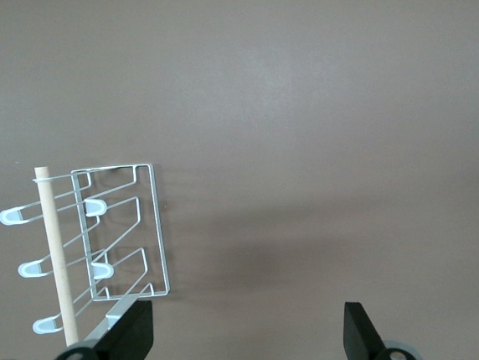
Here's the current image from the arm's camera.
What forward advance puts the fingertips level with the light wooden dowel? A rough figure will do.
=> About 0.21 meters.
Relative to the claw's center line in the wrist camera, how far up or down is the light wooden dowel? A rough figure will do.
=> Offset is 0.06 meters up.
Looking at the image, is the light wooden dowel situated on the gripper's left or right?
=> My answer: left.
